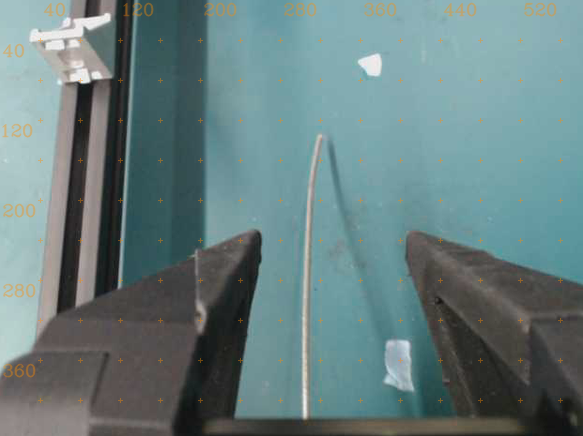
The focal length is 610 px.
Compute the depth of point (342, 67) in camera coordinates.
0.263 metres

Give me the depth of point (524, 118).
0.245 metres

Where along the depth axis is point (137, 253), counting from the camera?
0.243 metres

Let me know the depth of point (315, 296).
0.229 metres

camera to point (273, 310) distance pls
0.229 metres

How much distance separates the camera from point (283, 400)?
0.217 metres

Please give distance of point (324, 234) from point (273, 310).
0.035 metres

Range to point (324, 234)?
0.237 metres

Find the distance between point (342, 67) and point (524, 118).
0.078 metres

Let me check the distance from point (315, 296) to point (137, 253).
0.073 metres

